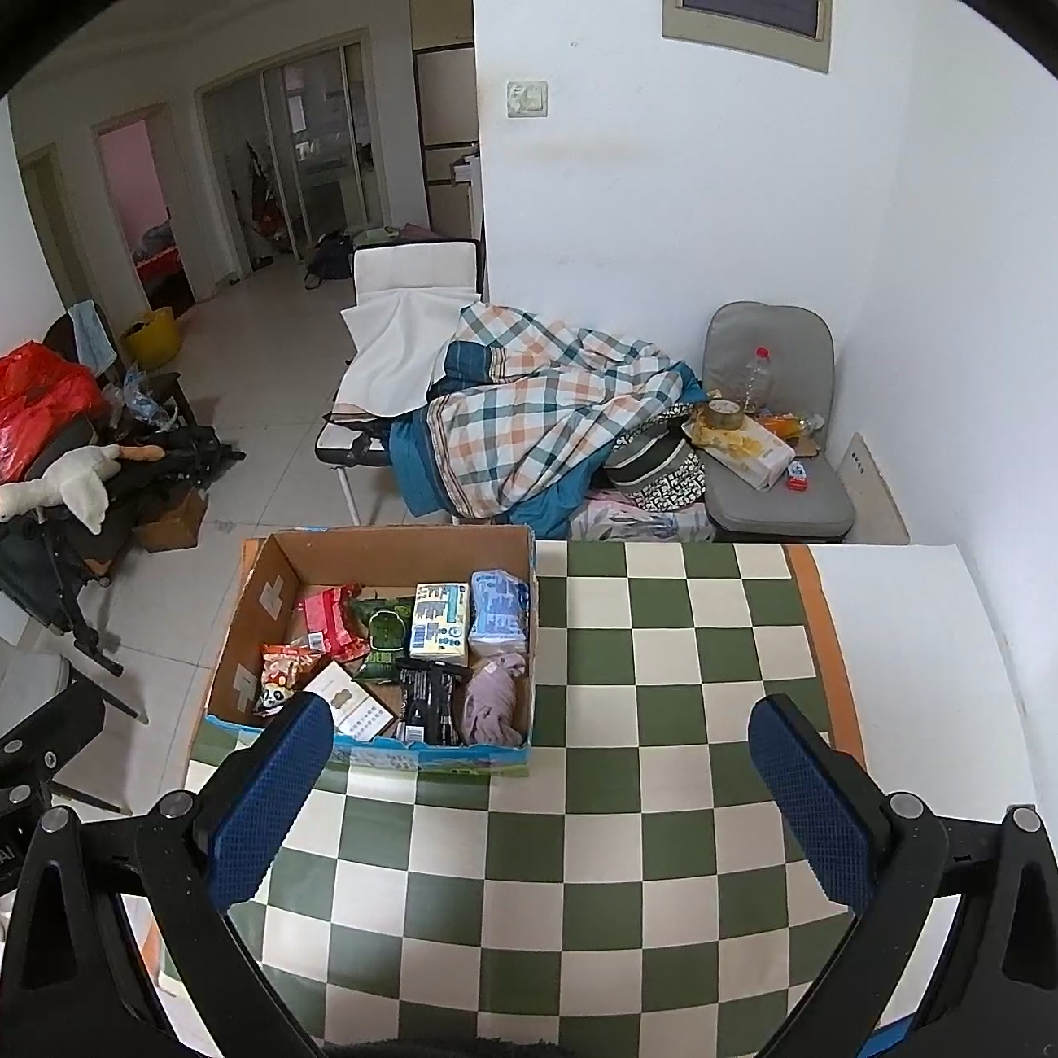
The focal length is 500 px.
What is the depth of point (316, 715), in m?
0.102
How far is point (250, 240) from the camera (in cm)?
355.0
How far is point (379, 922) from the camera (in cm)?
39.0
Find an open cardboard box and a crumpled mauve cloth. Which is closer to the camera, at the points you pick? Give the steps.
Open cardboard box: at (389, 548), depth ~ 58.4 cm
Crumpled mauve cloth: at (492, 702), depth ~ 49.3 cm
Compare the depths: 49.3 < 58.4
Closer: crumpled mauve cloth
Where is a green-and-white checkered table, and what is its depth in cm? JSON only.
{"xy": [625, 855], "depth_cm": 43.8}
